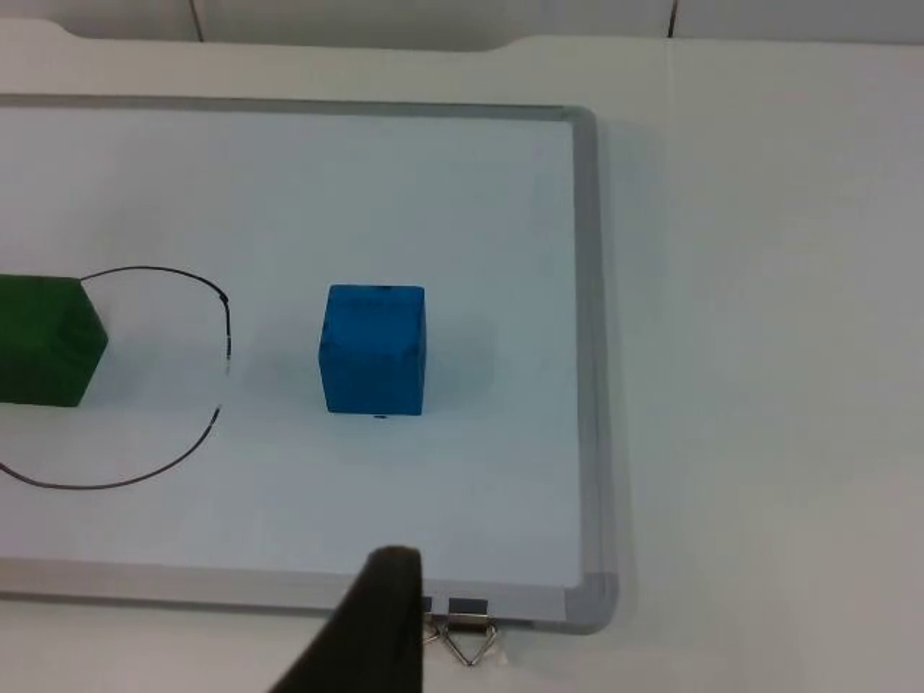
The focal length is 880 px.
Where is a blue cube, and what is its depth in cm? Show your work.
Location: (373, 348)
Opposite edges: (371, 414), (374, 286)
Apparent size = sqrt((374 - 371)^2 + (414 - 286)^2) = 128 px
Actual size: about 6.8 cm
Depth = focal length * actual size / apparent size = 880 * 6.8 / 128 = 46.8 cm
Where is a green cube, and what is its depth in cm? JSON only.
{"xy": [44, 340], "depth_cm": 44.5}
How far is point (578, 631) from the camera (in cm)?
39.3
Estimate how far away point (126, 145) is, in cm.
62.3
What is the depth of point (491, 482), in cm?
43.8
